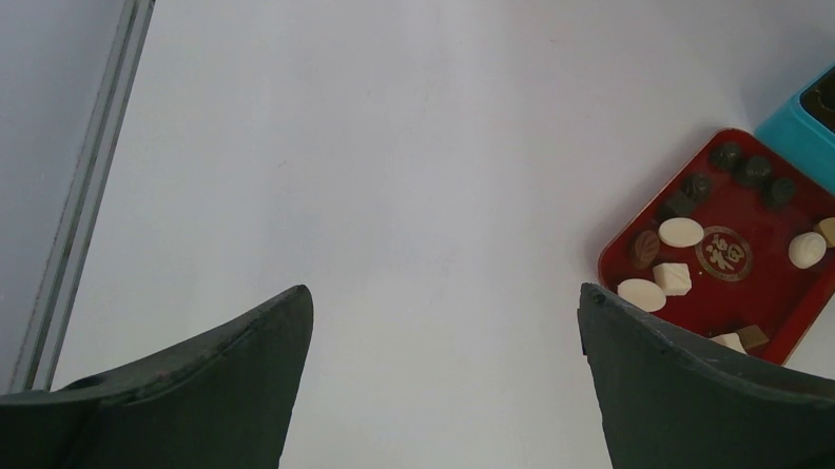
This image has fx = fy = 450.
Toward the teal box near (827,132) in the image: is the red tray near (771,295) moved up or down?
Up

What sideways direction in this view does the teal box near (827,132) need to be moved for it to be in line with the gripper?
Left

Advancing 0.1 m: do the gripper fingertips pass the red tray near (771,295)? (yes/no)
No

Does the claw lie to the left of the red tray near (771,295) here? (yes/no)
Yes

